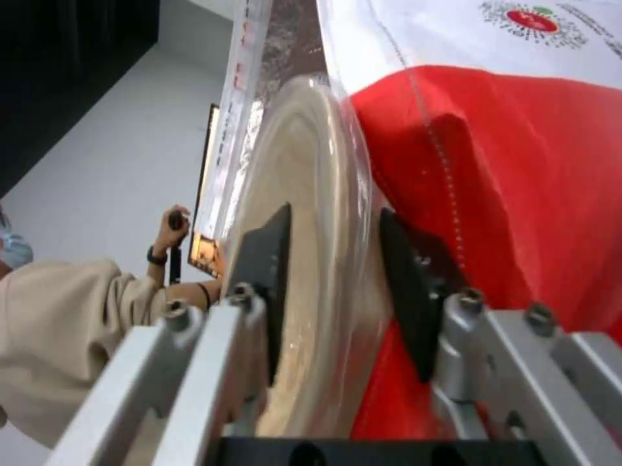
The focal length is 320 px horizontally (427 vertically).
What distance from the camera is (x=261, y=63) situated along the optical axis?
1.149ft

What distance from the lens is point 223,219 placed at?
0.390 metres

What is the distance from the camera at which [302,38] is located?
321 mm

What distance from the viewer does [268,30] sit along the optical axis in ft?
1.075

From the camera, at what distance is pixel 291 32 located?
322 mm

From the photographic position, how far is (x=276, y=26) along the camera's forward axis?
1.057 ft

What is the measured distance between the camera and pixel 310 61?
33.3 centimetres

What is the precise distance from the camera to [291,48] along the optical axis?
33.2cm
